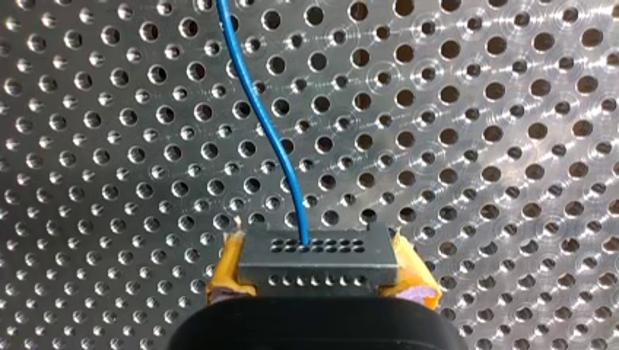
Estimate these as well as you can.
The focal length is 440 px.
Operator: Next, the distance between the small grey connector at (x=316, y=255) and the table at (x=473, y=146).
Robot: Best guess: 0.132 metres.
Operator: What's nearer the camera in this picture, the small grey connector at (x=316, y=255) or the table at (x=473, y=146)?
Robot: The small grey connector sits closer.
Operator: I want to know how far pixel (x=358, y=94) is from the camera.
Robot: That's 0.211 metres.
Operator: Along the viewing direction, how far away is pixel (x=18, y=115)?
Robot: Somewhere near 0.234 metres.
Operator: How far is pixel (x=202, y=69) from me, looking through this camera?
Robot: About 0.222 metres.
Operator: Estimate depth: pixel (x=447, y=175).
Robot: That's 0.222 metres.
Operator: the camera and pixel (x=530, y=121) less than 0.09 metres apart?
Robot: No
